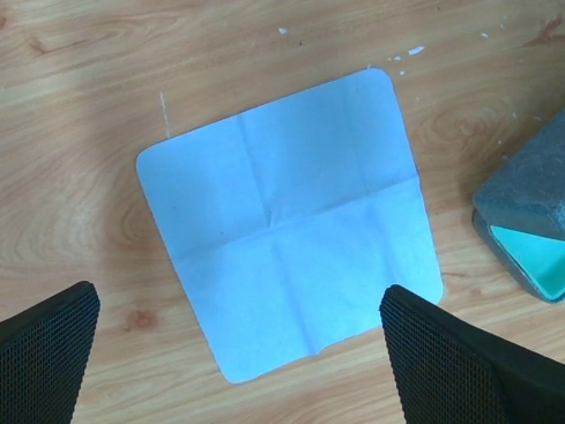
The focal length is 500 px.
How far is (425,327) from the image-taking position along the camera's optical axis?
115mm

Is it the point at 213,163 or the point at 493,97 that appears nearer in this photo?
the point at 213,163

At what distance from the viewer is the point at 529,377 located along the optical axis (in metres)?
0.082

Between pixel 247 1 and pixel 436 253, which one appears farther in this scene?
pixel 436 253

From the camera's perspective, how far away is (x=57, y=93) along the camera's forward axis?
23.0 cm

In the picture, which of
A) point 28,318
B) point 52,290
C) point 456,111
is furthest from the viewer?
point 456,111

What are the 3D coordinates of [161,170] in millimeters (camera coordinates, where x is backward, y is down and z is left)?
(-244, -20, 60)

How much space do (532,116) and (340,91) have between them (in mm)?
109

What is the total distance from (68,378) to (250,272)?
0.479 ft

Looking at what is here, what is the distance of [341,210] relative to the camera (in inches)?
10.50

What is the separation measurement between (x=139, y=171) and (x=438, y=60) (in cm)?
16.4

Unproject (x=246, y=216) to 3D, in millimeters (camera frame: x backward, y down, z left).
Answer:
(-256, 3, 19)

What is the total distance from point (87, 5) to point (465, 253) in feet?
0.766

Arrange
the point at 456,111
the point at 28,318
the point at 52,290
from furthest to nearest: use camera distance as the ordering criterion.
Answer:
the point at 456,111
the point at 52,290
the point at 28,318

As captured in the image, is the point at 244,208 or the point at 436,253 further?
the point at 436,253

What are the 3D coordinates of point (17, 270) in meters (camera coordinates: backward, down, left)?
(-0.235, 0.029, 0.131)

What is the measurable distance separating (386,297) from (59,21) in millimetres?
193

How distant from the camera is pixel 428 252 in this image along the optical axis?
281mm

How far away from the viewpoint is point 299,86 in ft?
0.835

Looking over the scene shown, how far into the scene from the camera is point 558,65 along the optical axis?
0.283 meters

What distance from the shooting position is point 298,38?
0.251m

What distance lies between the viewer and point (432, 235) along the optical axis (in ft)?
0.919

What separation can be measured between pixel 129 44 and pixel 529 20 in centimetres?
20.7
